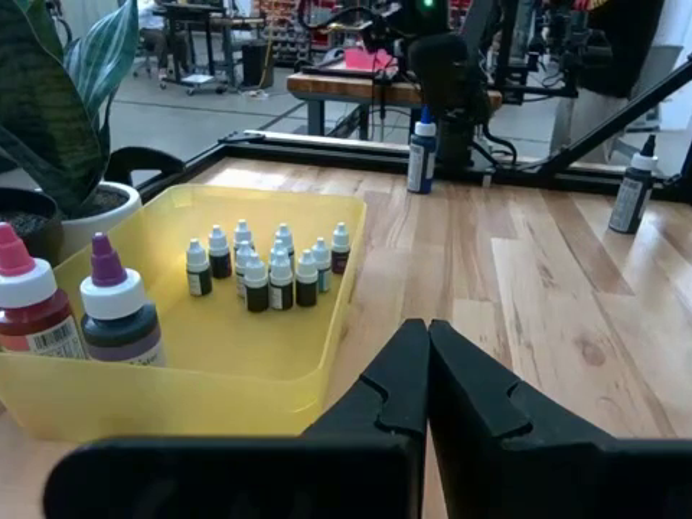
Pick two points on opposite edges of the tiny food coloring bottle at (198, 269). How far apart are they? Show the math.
Real span: about 4.8 cm
Endpoints: (195, 238), (201, 294)
Span in pixels = sqrt((201 - 195)^2 + (294 - 238)^2) = 56 px
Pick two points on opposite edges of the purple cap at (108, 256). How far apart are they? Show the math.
Real span: about 2.2 cm
Endpoints: (108, 240), (108, 286)
Span in pixels = 286 - 240 = 46 px
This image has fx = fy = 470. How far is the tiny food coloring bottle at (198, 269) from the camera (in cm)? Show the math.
Depth = focal length * real span / span in pixels = 470 * 4.8 / 56 = 40.3 cm
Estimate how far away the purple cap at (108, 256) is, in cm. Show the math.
Depth = focal length * real span / span in pixels = 470 * 2.2 / 46 = 22.5 cm
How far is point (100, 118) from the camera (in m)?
0.385
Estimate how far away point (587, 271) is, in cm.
48.4
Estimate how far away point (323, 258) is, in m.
0.399
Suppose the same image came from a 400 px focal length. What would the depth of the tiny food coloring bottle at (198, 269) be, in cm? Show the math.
Depth = focal length * real span / span in pixels = 400 * 4.8 / 56 = 34.3 cm
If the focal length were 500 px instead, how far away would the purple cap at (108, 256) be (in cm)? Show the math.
Depth = focal length * real span / span in pixels = 500 * 2.2 / 46 = 23.9 cm
